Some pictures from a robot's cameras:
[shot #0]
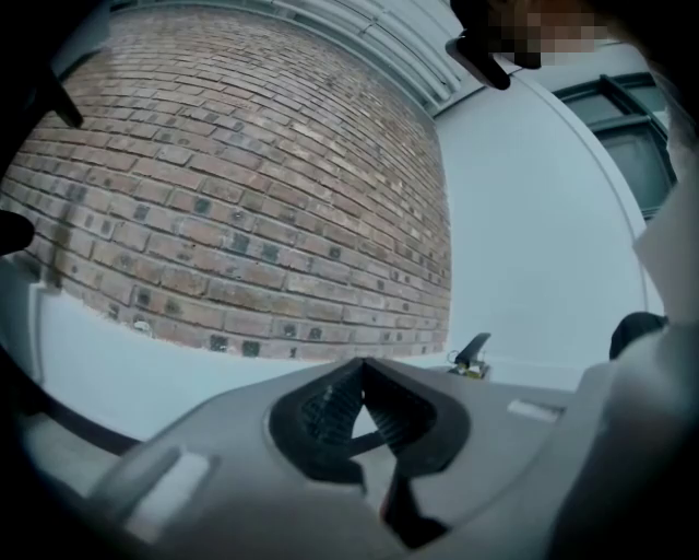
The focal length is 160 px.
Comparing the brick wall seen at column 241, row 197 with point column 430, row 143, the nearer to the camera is the brick wall seen at column 241, row 197.
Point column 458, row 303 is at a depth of 85 cm.
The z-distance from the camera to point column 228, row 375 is 28 cm.
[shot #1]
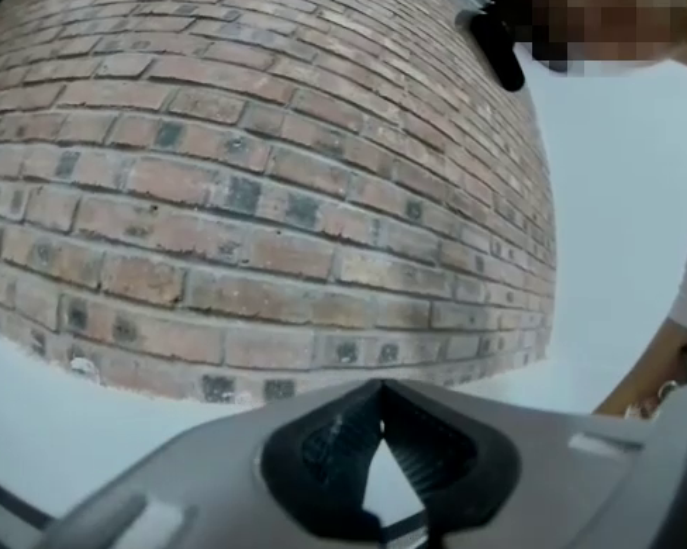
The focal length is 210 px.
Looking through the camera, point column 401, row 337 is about 32 cm away.
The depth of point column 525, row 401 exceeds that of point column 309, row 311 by 23 cm.
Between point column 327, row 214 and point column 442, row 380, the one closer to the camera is point column 327, row 214.
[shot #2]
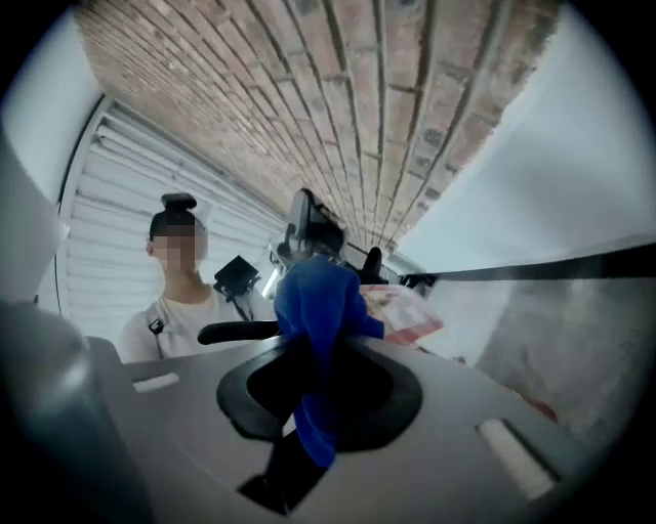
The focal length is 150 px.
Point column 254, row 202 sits 223 cm from the camera.
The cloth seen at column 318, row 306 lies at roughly 10 cm from the camera.
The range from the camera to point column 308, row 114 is 28 cm.
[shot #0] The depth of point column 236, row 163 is 33 cm.
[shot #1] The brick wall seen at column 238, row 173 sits 24 cm from the camera.
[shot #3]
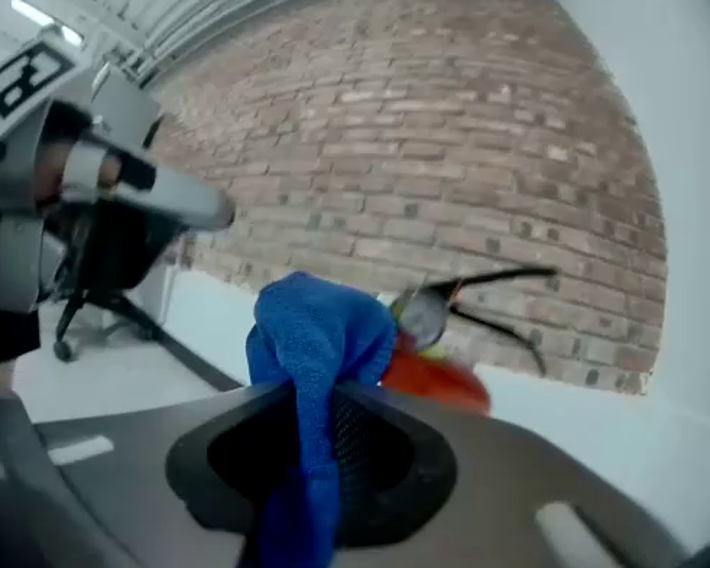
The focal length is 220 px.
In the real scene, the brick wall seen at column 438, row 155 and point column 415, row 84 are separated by 29 cm, point to point.
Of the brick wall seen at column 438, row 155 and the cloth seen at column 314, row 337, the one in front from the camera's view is the cloth.
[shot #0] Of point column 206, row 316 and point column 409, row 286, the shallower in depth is point column 206, row 316.
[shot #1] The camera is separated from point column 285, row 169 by 26 cm.
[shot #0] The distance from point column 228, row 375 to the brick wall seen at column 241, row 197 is 42 cm.
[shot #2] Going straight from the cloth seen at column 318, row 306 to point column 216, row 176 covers 217 cm.
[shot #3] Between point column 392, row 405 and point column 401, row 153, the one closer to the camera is point column 392, row 405.
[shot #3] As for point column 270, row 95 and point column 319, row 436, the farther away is point column 270, row 95.
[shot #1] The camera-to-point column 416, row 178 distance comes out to 34 cm.
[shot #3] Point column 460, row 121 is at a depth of 49 cm.
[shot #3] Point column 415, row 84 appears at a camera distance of 53 cm.
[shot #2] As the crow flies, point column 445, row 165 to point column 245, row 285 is 58 cm.
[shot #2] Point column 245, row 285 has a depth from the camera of 44 cm.
